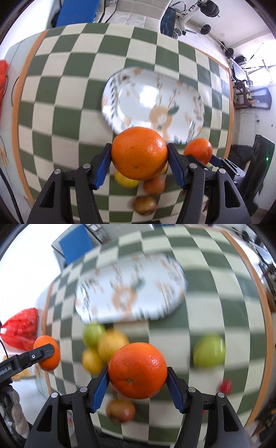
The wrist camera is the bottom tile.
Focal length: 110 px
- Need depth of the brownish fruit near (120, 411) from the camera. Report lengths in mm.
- Roughly 172 mm
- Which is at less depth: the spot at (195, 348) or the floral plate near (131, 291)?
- The spot at (195, 348)
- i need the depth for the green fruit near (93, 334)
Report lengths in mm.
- Roughly 194 mm
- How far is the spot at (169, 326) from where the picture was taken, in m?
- Roughly 0.191 m
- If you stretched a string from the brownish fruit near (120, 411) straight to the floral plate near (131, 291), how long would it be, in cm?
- Roughly 24.5 cm
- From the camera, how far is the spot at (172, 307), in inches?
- Roughly 7.2 in
